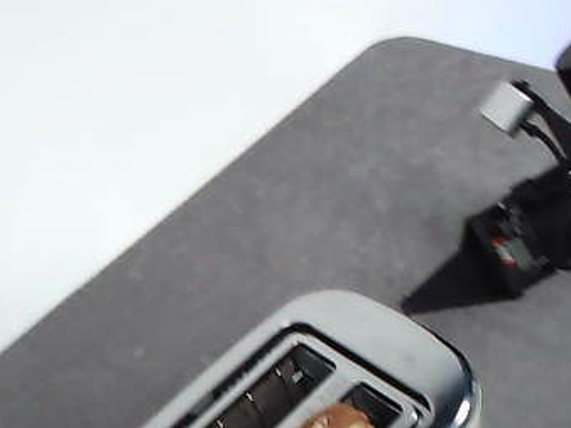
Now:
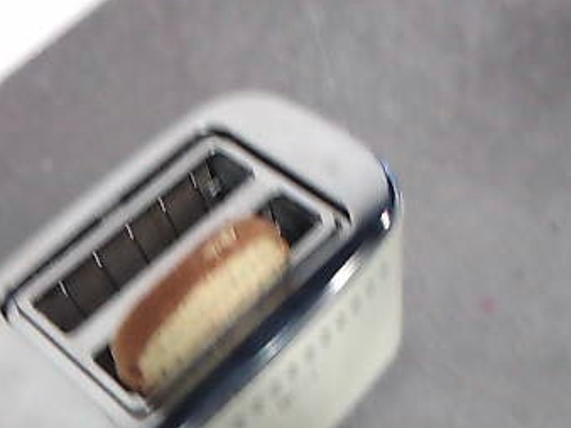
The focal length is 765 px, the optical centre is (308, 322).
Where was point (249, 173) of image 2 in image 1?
[330, 366]
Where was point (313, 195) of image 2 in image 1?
[392, 385]
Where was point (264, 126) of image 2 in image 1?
[343, 321]
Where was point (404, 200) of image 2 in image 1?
[480, 382]
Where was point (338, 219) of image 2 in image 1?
[418, 407]
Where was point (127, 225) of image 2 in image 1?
[218, 419]
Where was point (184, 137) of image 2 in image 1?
[269, 334]
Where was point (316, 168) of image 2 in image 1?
[395, 360]
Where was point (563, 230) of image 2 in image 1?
out of view
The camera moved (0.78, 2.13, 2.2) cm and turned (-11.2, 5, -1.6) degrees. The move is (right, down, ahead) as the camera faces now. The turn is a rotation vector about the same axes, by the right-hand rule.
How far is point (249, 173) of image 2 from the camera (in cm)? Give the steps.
In image 1: (330, 366)
Lens distortion: small
Corrected for the turn = (330, 366) rotated by (11.2, -5, 1.6) degrees = (264, 215)
Disparity in y = 215 - 173 = 42 px
Pixels from centre = 215 - 322 = -107 px
Depth = (focal length * move down - pixels from centre * move ahead) / disparity = (765 * 2.13 - (-107) * 2.2) / 42 = (1629.45 - (-235.4)) / 42 = 1864.85 / 42 = 44.4 cm
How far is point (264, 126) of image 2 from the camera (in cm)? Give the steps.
In image 1: (343, 321)
Lens distortion: small
Corrected for the turn = (343, 321) rotated by (11.2, -5, 1.6) degrees = (278, 169)
Disparity in y = 169 - 126 = 43 px
Pixels from centre = 169 - 322 = -153 px
Depth = (focal length * move down - pixels from centre * move ahead) / disparity = (765 * 2.13 - (-153) * 2.2) / 43 = (1629.45 - (-336.6)) / 43 = 1966.05 / 43 = 45.7 cm
